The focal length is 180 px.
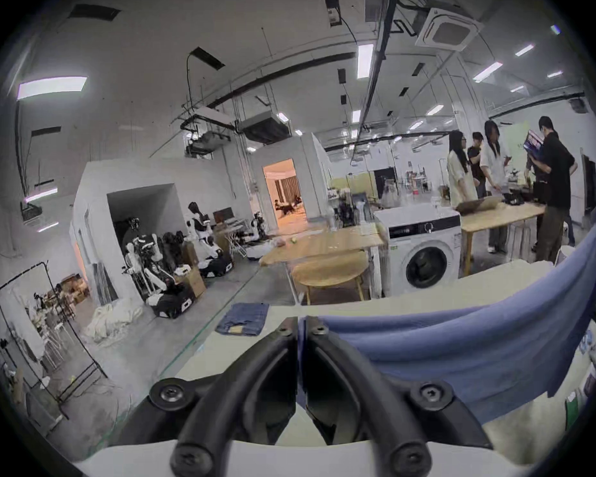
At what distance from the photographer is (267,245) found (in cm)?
380.6

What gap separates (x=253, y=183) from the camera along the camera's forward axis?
238.27 inches

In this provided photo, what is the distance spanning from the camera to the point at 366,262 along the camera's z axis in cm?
158.3

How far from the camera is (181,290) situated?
7.429 ft

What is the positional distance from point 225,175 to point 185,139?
1.859 m

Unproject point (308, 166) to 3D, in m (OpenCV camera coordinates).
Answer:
(0.358, -2.361, 5.711)

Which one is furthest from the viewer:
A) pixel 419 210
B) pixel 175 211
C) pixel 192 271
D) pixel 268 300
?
pixel 175 211

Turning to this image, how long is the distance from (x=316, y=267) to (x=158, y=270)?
2297mm

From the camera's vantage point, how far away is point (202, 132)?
4289mm

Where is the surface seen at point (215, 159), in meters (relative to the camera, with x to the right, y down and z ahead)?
(-2.840, -2.726, 5.487)

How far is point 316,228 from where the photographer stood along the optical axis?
5.115 meters

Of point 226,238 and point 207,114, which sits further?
point 226,238

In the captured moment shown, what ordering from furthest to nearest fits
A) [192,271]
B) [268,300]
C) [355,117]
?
[355,117] > [192,271] > [268,300]

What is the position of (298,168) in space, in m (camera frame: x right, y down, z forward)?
(0.032, -2.330, 5.785)

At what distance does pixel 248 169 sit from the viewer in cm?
584.9

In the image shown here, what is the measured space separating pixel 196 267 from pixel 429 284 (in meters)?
3.200

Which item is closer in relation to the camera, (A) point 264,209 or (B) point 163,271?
(B) point 163,271

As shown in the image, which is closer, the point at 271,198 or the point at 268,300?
the point at 268,300

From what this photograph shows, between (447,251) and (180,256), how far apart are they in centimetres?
477.6

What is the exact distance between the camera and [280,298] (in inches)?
84.50

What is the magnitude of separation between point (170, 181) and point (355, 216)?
4.366 meters

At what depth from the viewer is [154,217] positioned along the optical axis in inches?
169.33

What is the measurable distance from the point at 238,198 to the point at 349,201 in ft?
14.075
